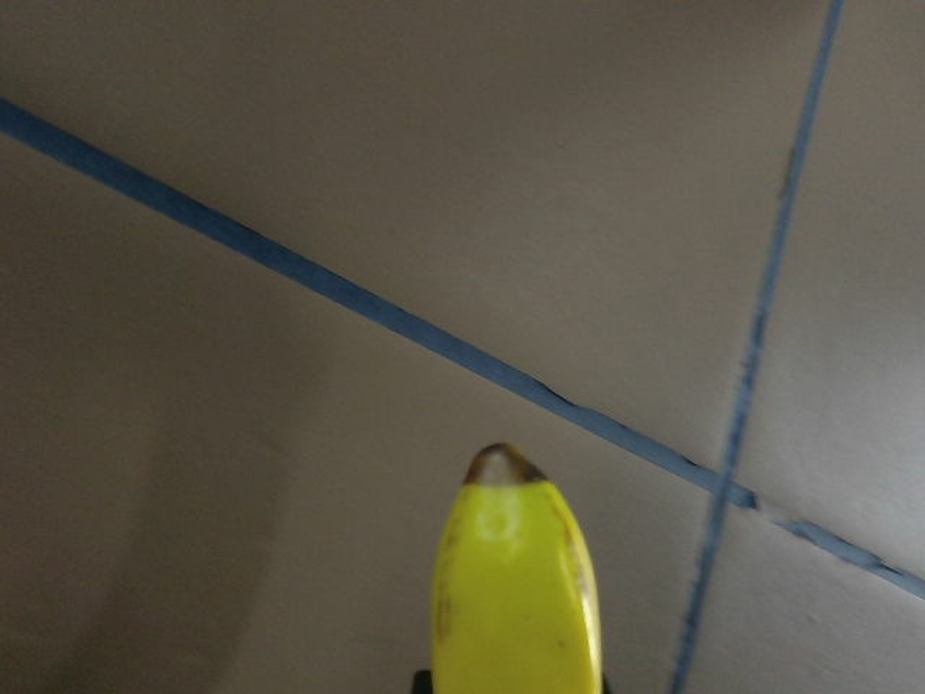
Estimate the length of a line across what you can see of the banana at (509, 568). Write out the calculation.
True span ~ 3.1 cm
Edges: (435, 568), (591, 568)
Span in the image = 591 - 435 = 156 px
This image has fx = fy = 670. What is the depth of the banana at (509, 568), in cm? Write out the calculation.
Depth = focal length * true span / span in the image = 670 * 3.1 / 156 = 13.3 cm
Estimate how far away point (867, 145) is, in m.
0.408
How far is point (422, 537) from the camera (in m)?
0.268
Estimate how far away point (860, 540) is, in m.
0.376
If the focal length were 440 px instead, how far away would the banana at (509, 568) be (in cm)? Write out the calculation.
Depth = focal length * true span / span in the image = 440 * 3.1 / 156 = 8.7 cm
